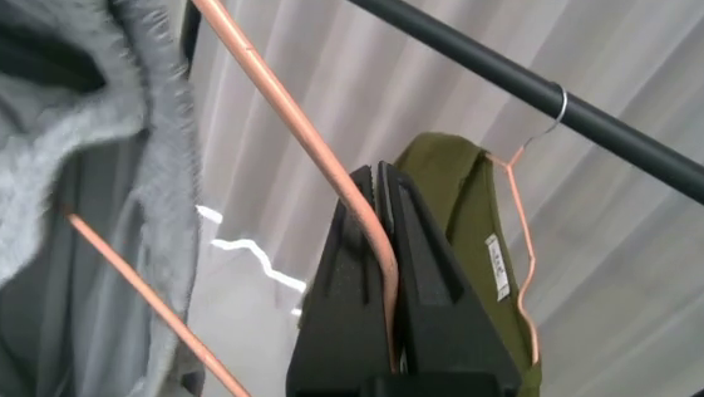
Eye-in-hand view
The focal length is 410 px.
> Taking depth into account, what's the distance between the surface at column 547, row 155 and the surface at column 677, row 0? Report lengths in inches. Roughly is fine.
14 inches
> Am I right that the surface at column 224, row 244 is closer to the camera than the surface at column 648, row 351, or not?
No
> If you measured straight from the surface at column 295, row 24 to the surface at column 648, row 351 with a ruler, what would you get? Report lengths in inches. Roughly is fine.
47 inches
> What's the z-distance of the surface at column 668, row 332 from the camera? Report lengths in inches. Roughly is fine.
35 inches
